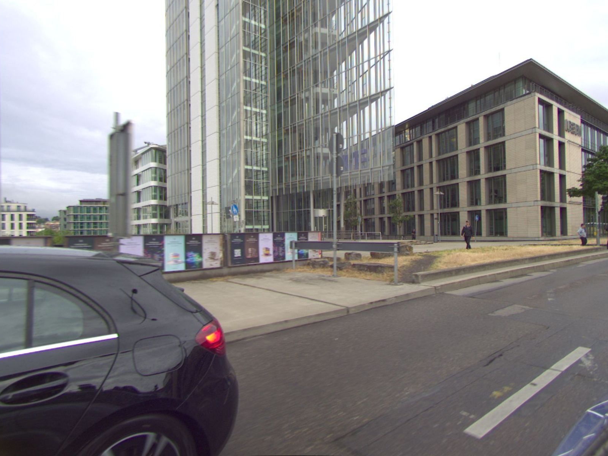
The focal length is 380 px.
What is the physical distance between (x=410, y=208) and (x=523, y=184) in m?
22.2

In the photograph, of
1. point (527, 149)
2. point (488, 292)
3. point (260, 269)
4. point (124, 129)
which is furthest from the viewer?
point (527, 149)

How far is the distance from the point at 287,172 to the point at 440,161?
22.3 m

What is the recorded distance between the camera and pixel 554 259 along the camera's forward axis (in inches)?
576

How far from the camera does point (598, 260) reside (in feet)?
52.4

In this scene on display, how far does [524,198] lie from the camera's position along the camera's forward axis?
133 ft

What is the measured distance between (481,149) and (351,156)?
53.7 feet

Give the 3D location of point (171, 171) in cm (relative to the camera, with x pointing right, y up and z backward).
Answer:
(-2462, 1005, -6930)

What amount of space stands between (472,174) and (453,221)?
6881mm

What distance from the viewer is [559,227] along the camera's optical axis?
41.9 meters

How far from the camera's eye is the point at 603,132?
5488 cm

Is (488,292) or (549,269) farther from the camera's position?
(549,269)

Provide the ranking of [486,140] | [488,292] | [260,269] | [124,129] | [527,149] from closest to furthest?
[124,129]
[488,292]
[260,269]
[527,149]
[486,140]

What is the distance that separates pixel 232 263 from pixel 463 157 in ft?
150

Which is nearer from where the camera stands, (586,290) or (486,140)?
(586,290)

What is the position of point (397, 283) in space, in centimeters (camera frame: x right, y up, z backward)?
(214, -123, -877)

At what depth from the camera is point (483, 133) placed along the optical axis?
45.7m

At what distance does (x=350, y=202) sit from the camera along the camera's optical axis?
6914 centimetres

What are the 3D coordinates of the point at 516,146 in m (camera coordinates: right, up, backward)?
(23.09, 8.53, -41.39)

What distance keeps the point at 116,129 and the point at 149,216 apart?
77155 mm

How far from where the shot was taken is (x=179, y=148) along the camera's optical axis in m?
62.9

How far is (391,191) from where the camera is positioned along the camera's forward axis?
65.7 meters

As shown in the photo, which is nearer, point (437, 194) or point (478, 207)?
point (478, 207)
